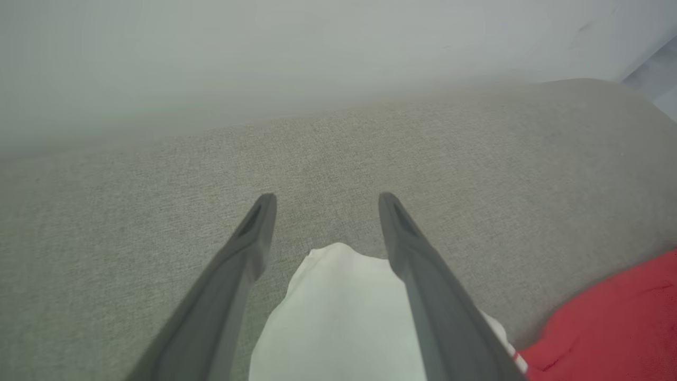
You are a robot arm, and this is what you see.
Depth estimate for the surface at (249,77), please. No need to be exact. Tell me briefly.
37 cm or so.
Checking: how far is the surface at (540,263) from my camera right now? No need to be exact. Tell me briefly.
Its depth is about 20 cm.
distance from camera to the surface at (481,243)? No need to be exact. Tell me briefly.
Looks like 20 cm.
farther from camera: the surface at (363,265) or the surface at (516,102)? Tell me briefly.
The surface at (516,102) is deeper.
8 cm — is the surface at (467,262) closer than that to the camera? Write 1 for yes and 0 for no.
0
